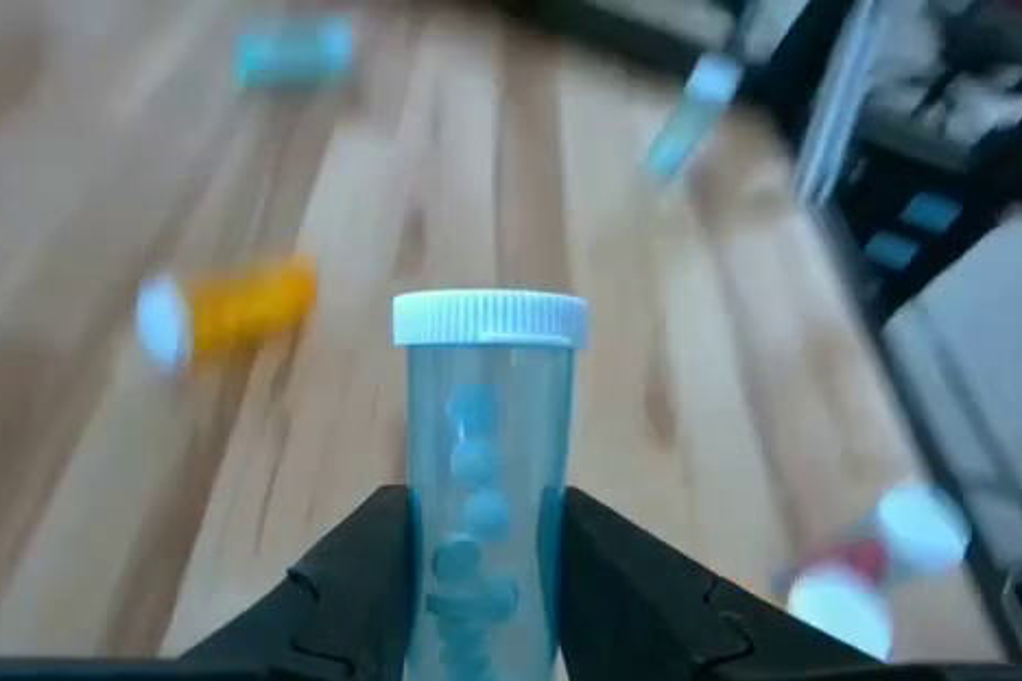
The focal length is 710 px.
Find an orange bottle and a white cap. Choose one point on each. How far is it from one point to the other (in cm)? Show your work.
Orange bottle: pixel (206, 315), depth: about 24.7 cm
White cap: pixel (444, 317), depth: about 8.8 cm
Offset in the image plane: about 8.1 cm
Depth offset = 24.7 - 8.8 = 15.9 cm
Total distance = sqrt(offset in the image plane^2 + depth offset^2) = sqrt(8.1^2 + 15.9^2) = 17.8 cm
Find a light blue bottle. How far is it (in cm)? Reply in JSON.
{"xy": [492, 339], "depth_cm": 8.7}
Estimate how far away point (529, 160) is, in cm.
41.4
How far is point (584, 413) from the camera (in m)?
0.299
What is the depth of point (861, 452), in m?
0.338
